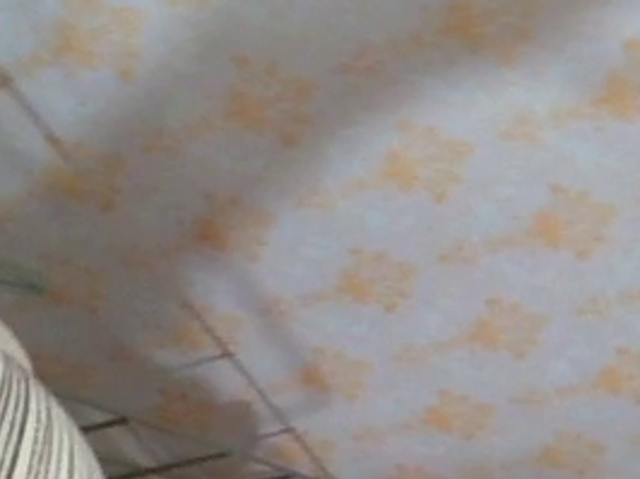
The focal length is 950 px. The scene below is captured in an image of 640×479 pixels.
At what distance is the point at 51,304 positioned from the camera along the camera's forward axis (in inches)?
24.80

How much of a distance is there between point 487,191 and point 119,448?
1.215 ft

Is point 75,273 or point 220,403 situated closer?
point 75,273

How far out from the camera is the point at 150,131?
0.531 meters

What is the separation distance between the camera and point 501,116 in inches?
20.01

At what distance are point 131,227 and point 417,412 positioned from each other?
0.809 feet

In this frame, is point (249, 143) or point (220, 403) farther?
point (220, 403)

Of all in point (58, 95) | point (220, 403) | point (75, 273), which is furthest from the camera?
point (220, 403)

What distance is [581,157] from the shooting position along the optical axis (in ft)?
1.706

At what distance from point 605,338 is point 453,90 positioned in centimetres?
21.2

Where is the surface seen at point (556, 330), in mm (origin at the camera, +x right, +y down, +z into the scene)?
(151, 59, 608)

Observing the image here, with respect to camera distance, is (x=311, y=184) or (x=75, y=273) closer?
(x=311, y=184)

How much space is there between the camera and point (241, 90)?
510mm

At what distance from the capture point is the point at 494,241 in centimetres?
56.4

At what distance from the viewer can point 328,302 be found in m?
0.609

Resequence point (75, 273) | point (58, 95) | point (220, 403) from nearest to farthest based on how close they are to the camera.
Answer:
1. point (58, 95)
2. point (75, 273)
3. point (220, 403)

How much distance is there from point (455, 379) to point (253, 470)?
19.1 centimetres

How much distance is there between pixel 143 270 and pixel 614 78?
0.303 metres

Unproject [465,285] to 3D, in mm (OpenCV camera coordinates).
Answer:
(90, 29, 590)

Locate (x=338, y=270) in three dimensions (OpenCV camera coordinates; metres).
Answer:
(0.011, 0.020, 0.590)

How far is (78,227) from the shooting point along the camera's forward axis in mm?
582

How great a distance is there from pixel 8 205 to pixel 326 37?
0.227 m

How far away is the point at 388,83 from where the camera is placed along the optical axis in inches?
19.70
